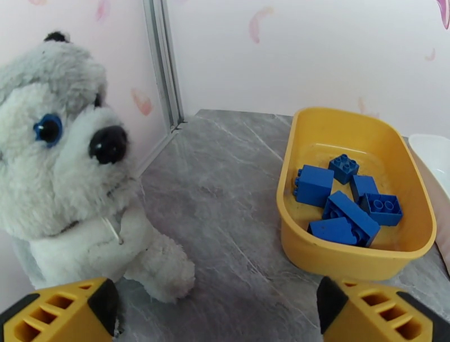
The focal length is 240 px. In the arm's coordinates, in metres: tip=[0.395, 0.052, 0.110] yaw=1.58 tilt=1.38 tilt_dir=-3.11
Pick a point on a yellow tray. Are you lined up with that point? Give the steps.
Yellow tray: pixel (324, 133)
Going straight down, the gripper lands at: (230, 338)
Error right in the image: about 0.154 m
Error up in the image: about 0.258 m
Image right, in the arm's axes = (cos(yaw), sin(yaw)) = (cos(1.58), sin(1.58)) = (-0.009, 1.000)
Image up, in the arm's axes = (-sin(yaw), cos(yaw)) = (-1.000, -0.009)
Move = error right * image right + error up * image up = 0.154 * (-0.009, 1.000) + 0.258 * (-1.000, -0.009) = (-0.259, 0.152) m
Target = tip + move = (0.395, 0.052) + (-0.259, 0.152) = (0.136, 0.204) m
Length of the move = sqrt((-0.259)^2 + 0.152^2) = 0.300 m
Lined up (within 0.02 m)? 0.300 >= 0.02, so no
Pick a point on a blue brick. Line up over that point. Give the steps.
Blue brick: pixel (383, 208)
Going straight down, the gripper lands at: (230, 338)
Error right in the image: about 0.179 m
Error up in the image: about 0.104 m
Image right, in the arm's axes = (cos(yaw), sin(yaw)) = (cos(1.58), sin(1.58)) = (-0.009, 1.000)
Image up, in the arm's axes = (-sin(yaw), cos(yaw)) = (-1.000, -0.009)
Move = error right * image right + error up * image up = 0.179 * (-0.009, 1.000) + 0.104 * (-1.000, -0.009) = (-0.106, 0.178) m
Target = tip + move = (0.395, 0.052) + (-0.106, 0.178) = (0.289, 0.230) m
Length of the move = sqrt((-0.106)^2 + 0.178^2) = 0.207 m
Lined up already (within 0.02 m)? 0.207 >= 0.02, so no
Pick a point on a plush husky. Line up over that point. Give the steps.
Plush husky: pixel (72, 214)
Going straight down, the gripper lands at: (230, 338)
Error right in the image: about -0.069 m
Error up in the image: about 0.022 m
Image right, in the arm's axes = (cos(yaw), sin(yaw)) = (cos(1.58), sin(1.58)) = (-0.009, 1.000)
Image up, in the arm's axes = (-sin(yaw), cos(yaw)) = (-1.000, -0.009)
Move = error right * image right + error up * image up = -0.069 * (-0.009, 1.000) + 0.022 * (-1.000, -0.009) = (-0.021, -0.069) m
Target = tip + move = (0.395, 0.052) + (-0.021, -0.069) = (0.374, -0.017) m
Length of the move = sqrt((-0.021)^2 + (-0.069)^2) = 0.072 m
Lined up already (within 0.02 m)? 0.072 >= 0.02, so no
